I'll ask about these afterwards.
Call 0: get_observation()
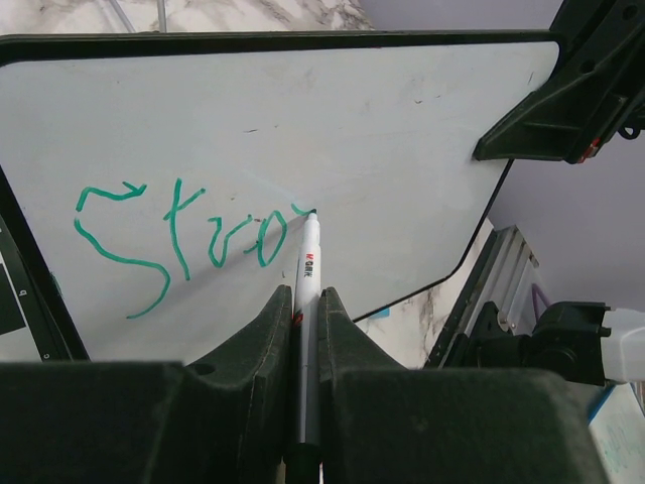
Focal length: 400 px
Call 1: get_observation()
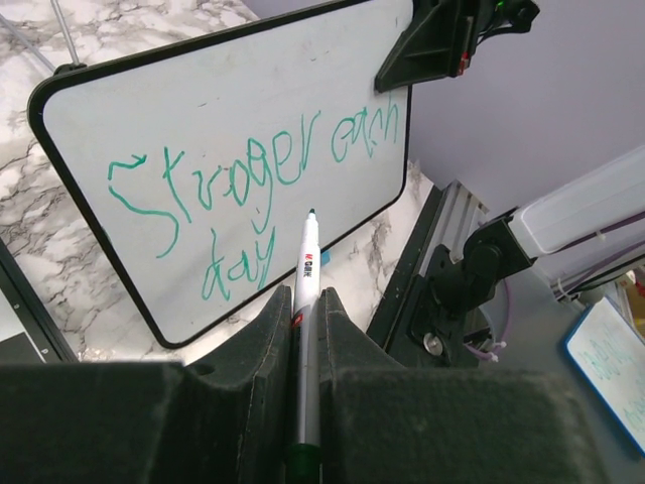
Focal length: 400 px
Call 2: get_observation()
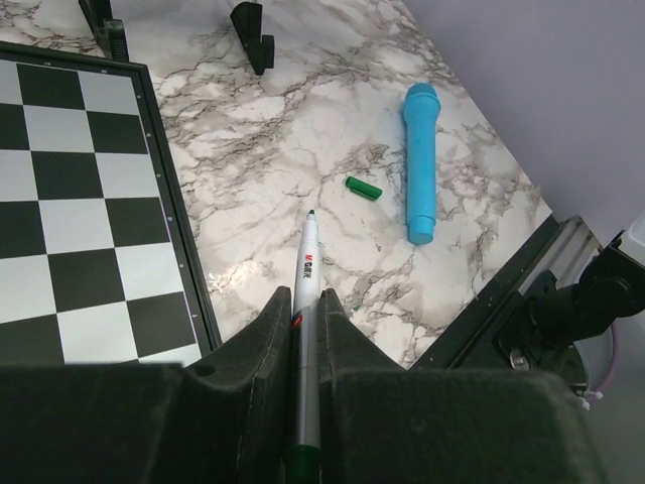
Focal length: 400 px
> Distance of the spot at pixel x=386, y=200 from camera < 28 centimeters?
No
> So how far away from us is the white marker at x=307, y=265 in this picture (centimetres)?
Approximately 15.9 centimeters.
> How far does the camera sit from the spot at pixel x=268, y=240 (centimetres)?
It's 33.7 centimeters away.
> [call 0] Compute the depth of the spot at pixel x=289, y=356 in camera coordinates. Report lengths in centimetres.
Close to 8.5 centimeters.
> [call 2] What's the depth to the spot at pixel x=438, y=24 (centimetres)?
I'd say 70.8 centimeters.
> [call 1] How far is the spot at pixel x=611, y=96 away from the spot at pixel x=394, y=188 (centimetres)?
41.4 centimeters or so.
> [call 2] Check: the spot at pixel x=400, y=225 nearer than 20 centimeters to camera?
No
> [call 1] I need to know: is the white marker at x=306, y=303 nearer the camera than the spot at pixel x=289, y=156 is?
Yes
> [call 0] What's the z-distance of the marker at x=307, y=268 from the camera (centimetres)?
15.9 centimeters.
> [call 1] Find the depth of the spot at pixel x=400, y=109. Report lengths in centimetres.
Maybe 38.0 centimeters.
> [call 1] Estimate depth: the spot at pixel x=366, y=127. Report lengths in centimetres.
35.5 centimeters or so.
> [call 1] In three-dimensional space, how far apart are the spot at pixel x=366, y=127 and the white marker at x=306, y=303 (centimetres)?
The distance is about 25.7 centimeters.
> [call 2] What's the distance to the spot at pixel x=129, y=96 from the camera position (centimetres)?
29.9 centimeters from the camera.
